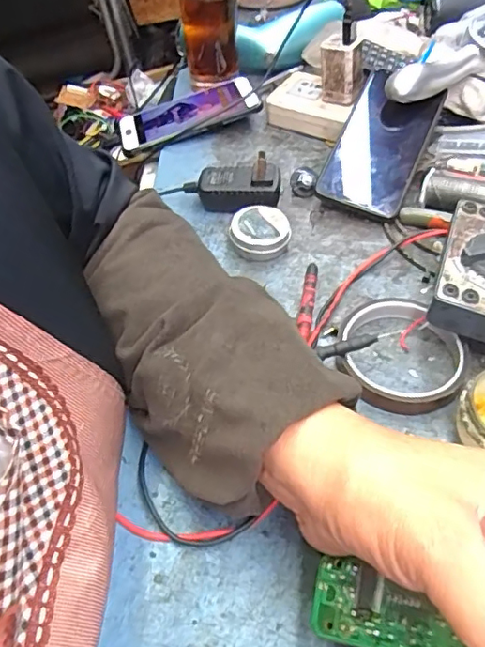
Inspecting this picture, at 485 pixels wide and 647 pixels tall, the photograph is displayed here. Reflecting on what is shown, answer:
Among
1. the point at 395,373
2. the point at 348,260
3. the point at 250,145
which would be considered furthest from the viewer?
the point at 250,145

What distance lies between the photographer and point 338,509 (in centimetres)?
24.0

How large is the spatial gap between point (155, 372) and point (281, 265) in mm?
194

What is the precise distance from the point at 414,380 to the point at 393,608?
0.554ft

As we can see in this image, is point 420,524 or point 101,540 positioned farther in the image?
point 101,540

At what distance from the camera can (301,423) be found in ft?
0.86

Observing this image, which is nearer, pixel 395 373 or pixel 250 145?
pixel 395 373

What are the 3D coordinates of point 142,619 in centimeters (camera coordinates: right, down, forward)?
(-5.2, 15.1, 30.1)

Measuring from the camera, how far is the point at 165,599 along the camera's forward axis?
307 millimetres

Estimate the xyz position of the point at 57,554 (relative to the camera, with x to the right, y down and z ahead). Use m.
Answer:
(-0.080, 0.099, 0.252)

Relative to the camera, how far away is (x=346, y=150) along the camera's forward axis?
1.02 meters

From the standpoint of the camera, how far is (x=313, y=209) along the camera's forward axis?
1.669 ft

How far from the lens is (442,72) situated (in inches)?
20.58

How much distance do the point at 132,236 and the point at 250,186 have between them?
0.570ft

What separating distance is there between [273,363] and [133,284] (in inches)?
4.11

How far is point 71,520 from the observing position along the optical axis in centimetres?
25.9

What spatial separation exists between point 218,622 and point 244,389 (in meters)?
0.12

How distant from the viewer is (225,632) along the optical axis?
29.6cm

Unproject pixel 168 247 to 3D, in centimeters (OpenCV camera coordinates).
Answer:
(-4.5, -4.8, 34.4)

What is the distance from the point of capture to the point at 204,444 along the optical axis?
0.966ft

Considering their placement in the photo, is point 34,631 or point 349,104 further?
point 349,104

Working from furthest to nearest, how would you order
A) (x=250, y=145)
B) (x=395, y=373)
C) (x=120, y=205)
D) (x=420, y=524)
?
(x=250, y=145)
(x=395, y=373)
(x=120, y=205)
(x=420, y=524)

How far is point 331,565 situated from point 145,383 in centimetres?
13.3
